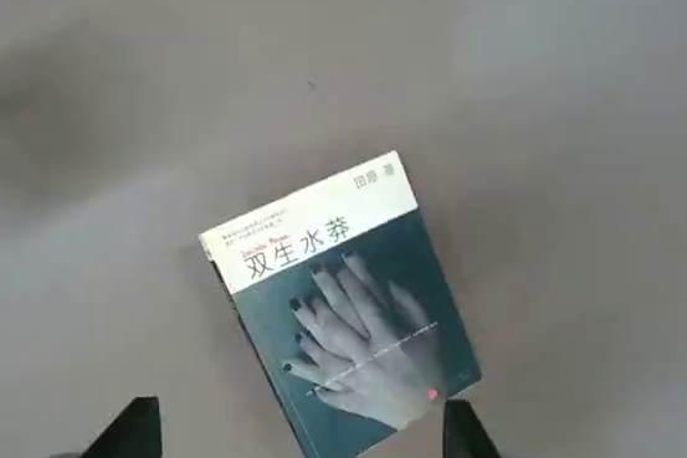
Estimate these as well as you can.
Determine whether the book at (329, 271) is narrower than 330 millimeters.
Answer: yes
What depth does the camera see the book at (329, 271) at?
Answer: 14.7 inches
